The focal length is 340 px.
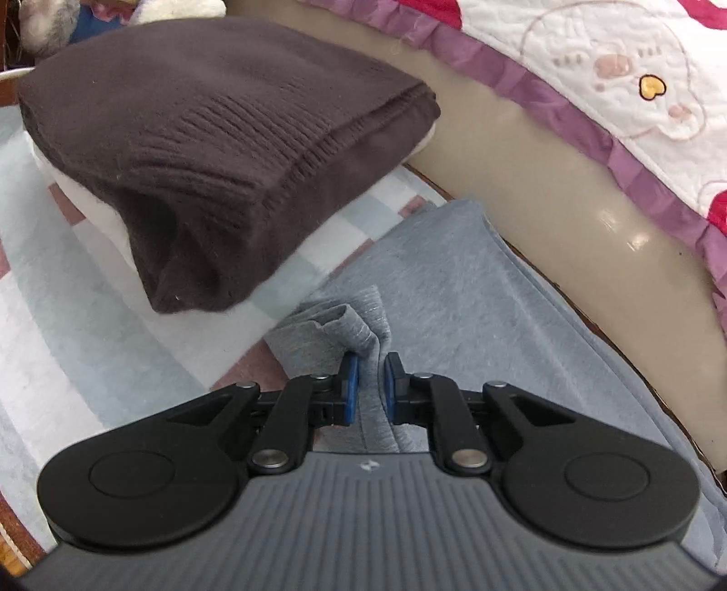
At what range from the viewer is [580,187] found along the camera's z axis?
34.4 centimetres

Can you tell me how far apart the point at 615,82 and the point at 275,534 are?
474 millimetres

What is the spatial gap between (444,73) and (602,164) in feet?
0.751

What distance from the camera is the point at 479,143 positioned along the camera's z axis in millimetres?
388

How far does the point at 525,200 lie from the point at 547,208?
0.031 meters

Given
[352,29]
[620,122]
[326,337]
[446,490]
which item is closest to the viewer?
[446,490]

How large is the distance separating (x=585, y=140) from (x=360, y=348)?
37.2 centimetres

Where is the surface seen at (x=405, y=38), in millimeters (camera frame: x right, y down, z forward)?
(55, -348, 352)

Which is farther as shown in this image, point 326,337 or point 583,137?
point 583,137

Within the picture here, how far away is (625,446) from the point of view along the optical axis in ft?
0.182

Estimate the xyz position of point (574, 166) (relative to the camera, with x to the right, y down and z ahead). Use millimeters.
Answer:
(257, -162, 334)

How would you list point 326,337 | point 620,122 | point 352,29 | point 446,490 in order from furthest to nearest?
point 352,29, point 620,122, point 326,337, point 446,490

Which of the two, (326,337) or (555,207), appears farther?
(555,207)

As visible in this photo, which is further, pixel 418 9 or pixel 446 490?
pixel 418 9

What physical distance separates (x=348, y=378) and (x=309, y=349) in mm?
58

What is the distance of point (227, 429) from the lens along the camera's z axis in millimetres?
73

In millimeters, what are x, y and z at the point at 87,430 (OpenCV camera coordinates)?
(-161, 76, 136)

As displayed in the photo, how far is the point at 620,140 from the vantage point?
0.930 ft

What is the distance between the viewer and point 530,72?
0.303 meters

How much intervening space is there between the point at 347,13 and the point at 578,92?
0.332 m

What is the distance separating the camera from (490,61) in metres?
0.320

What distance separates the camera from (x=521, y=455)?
6.1 cm

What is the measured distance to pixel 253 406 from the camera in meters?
0.093
